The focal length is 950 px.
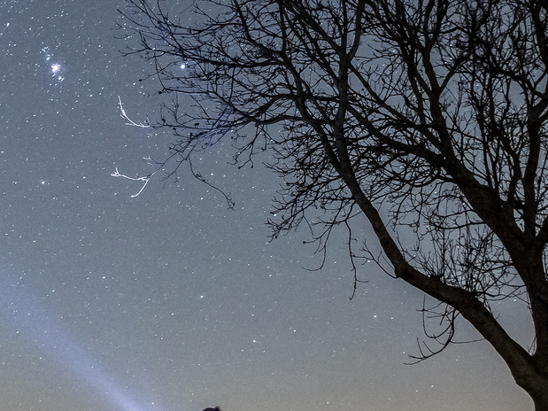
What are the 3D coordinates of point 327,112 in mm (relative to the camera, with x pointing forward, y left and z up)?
(12739, -705, 1255)

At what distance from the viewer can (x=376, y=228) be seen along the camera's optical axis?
38.9 feet

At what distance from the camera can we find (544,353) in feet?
39.2

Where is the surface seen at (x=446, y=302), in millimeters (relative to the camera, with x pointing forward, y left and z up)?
(12031, -2118, -1168)

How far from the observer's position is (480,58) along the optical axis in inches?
466

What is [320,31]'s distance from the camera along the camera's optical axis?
41.0 feet

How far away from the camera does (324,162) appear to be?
43.3ft

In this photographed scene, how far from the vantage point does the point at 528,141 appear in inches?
485

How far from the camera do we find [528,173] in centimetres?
1229

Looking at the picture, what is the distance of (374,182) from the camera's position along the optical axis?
13.3 m

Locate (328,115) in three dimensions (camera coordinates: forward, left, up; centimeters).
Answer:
(1274, -72, 122)

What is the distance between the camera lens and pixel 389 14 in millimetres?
12118
